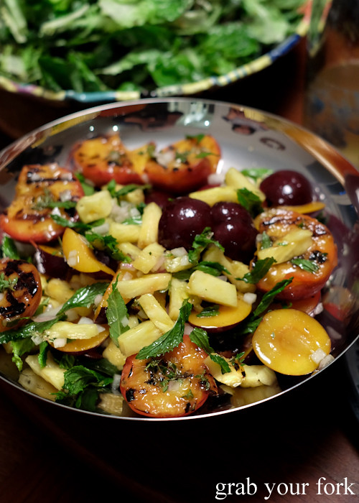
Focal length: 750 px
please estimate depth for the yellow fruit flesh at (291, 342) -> 18.0 in
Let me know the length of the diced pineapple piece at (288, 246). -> 1.5 in
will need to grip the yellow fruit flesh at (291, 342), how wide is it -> 1.9 in
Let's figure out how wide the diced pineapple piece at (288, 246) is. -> 0.6 in
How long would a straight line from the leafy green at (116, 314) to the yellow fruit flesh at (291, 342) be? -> 4.3 in
